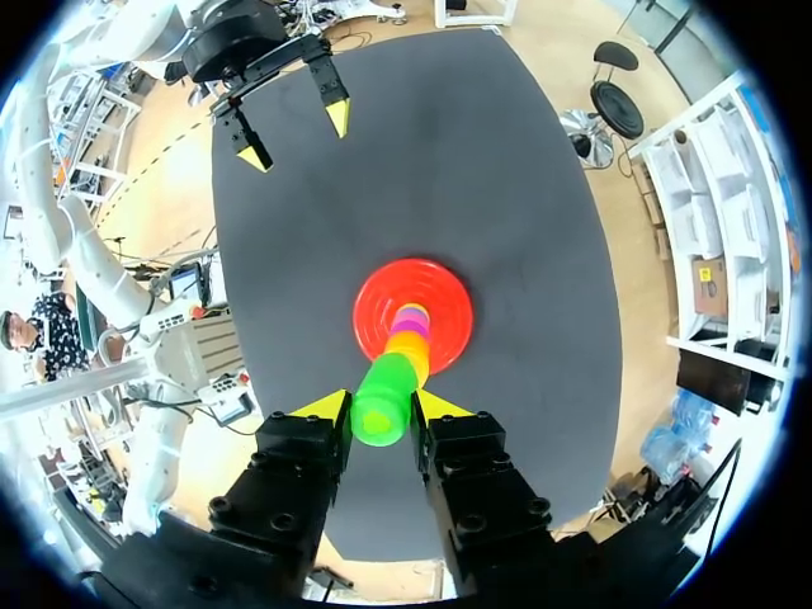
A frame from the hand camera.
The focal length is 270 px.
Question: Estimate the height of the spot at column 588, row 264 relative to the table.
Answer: 0.0 inches

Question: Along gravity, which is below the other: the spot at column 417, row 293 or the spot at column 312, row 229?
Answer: The spot at column 312, row 229

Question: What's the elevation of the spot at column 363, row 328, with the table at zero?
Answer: 0.9 inches

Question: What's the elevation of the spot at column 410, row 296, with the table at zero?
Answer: 0.9 inches

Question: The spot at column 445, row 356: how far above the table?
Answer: 0.8 inches

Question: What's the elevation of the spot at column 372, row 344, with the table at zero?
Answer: 0.9 inches

